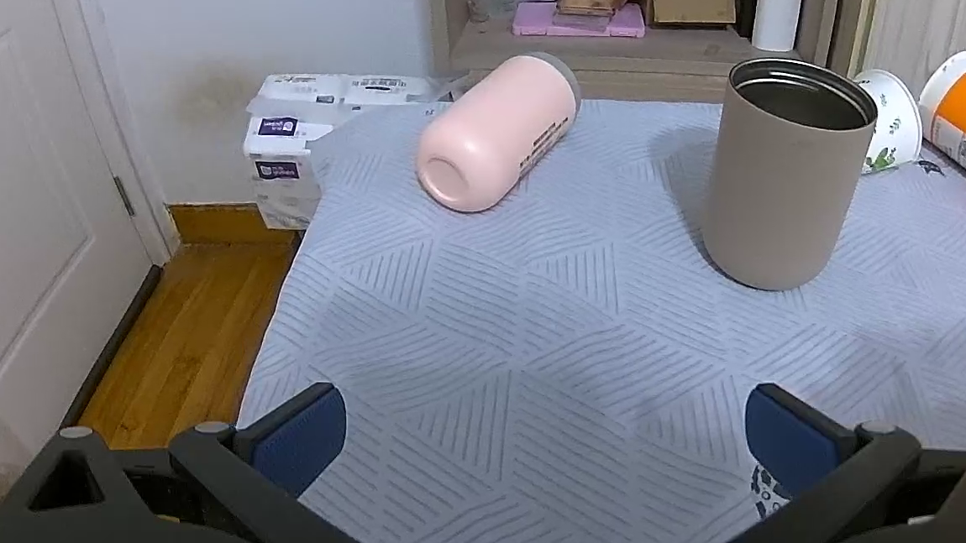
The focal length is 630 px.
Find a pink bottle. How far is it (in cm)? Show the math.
Location: (505, 124)
Edge pixels: (464, 96), (533, 164)
Span in the image = √((533 - 464)² + (164 - 96)²) = 97 px
Physical span ≈ 5.8 cm
Depth = focal length × physical span / span in the image = 630 × 5.8 / 97 = 37.7 cm
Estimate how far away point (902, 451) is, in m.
0.08
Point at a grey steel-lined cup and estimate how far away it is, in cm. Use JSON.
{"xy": [794, 135], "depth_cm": 25.7}
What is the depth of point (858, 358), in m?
0.28
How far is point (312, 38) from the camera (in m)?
1.12
